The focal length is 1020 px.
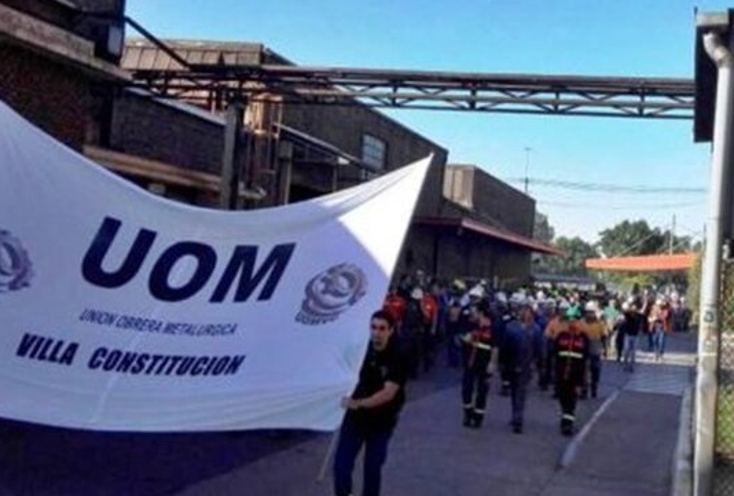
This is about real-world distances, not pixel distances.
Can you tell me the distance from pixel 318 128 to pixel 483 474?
1936cm

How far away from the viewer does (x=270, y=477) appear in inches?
372

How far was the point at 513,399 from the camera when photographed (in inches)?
539

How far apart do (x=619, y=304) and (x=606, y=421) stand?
2066 cm

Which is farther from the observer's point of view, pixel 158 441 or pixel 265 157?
pixel 265 157

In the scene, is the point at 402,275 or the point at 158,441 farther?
the point at 402,275

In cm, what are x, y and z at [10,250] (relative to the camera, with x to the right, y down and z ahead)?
(-286, 2, 826)

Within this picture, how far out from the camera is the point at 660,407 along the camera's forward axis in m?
17.8

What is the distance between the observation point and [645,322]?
3122 cm

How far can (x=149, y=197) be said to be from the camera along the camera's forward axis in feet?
28.9

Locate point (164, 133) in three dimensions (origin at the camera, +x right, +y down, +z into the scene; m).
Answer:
(-3.86, -2.18, 19.53)

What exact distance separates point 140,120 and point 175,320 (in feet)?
35.9

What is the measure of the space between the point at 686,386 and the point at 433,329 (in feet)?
17.9

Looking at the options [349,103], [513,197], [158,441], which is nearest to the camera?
[158,441]

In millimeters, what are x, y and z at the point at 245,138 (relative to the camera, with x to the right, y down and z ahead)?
(-2626, -2376, 22088)

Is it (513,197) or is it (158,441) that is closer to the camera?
(158,441)

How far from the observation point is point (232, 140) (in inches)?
595

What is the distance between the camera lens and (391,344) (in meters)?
7.67

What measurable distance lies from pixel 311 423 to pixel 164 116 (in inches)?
492

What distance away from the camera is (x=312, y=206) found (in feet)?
30.5

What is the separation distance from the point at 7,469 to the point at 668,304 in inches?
1456

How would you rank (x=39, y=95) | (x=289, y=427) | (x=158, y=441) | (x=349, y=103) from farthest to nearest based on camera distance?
(x=349, y=103) → (x=39, y=95) → (x=158, y=441) → (x=289, y=427)

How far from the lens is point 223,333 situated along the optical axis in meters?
8.71
